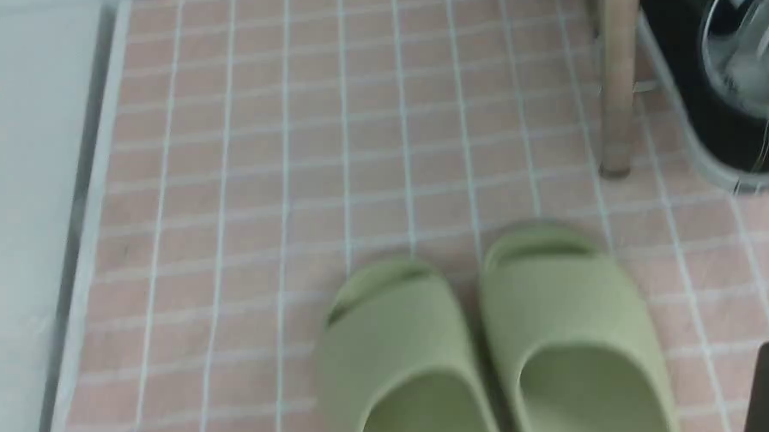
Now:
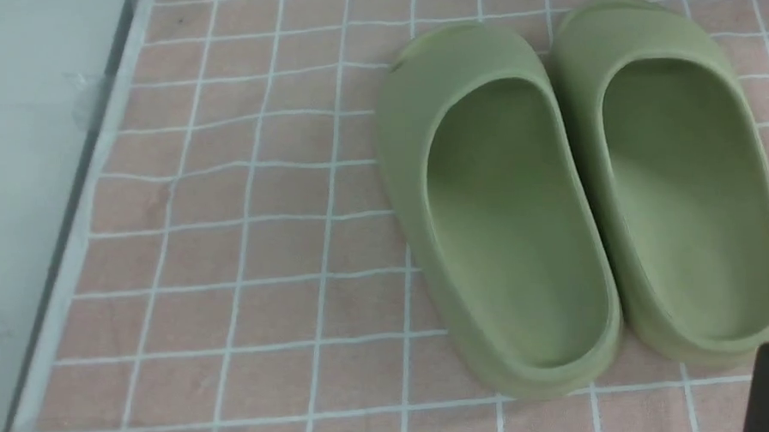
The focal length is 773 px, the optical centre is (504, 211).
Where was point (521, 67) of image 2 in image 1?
[445, 353]
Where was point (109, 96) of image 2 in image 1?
[64, 338]
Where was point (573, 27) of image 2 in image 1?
[495, 279]
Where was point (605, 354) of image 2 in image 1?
out of view
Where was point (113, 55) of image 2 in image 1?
[65, 286]
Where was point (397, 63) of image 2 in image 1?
[334, 306]
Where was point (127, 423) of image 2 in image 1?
out of view
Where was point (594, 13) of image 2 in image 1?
[514, 256]
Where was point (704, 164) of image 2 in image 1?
[618, 418]
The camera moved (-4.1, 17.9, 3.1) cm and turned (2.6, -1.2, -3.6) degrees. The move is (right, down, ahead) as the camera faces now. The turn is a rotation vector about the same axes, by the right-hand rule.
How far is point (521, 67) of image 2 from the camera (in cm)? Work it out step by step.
Match in image 1: (445, 353)
Lens distortion: small
With the camera's turn undone = (445, 353) rotated by (-2.6, 1.2, 3.6) degrees = (451, 386)
Disparity in y = 386 - 67 = 319 px
Pixels from centre = 386 - 211 = 175 px
Depth = (focal length × move down - pixels from centre × move ahead) / disparity = (773 × 17.9 - 175 × 3.1) / 319 = (13836.7 - 542.5) / 319 = 13294.2 / 319 = 41.7 cm
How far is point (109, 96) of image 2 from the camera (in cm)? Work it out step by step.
Match in image 1: (64, 338)
Lens distortion: small
With the camera's turn undone = (64, 338) rotated by (-2.6, 1.2, 3.6) degrees = (74, 345)
Disparity in y = 345 - 96 = 249 px
Pixels from centre = 345 - 211 = 134 px
Depth = (focal length × move down - pixels from centre × move ahead) / disparity = (773 × 17.9 - 134 × 3.1) / 249 = (13836.7 - 415.4) / 249 = 13421.3 / 249 = 53.9 cm
